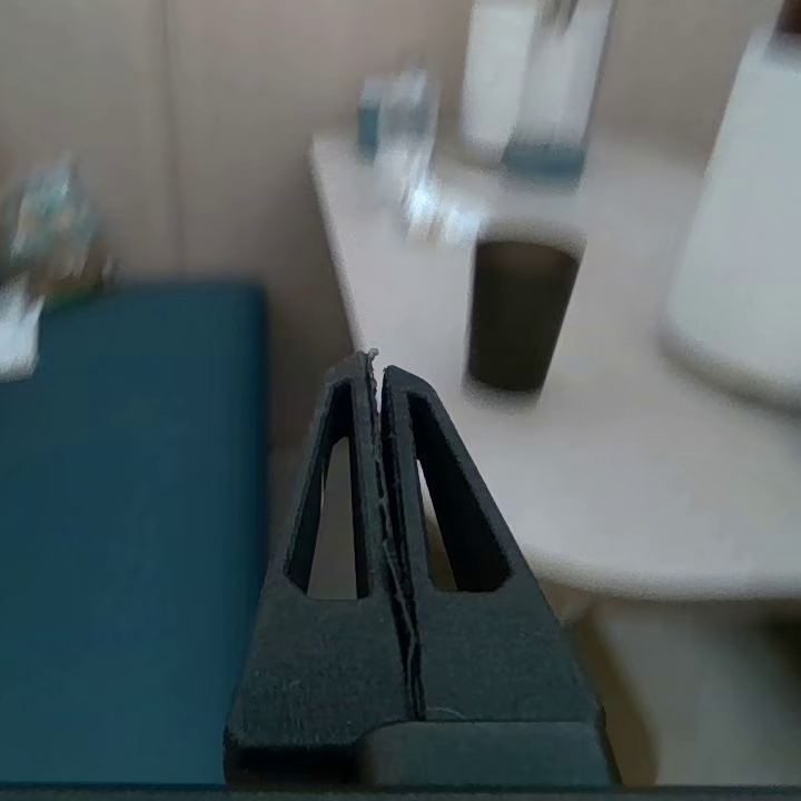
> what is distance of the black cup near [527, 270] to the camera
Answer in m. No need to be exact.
It's roughly 0.49 m from the lens.
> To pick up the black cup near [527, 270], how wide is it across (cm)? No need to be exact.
Just about 6 cm.
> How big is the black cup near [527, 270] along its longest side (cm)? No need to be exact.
My estimate is 11 cm.
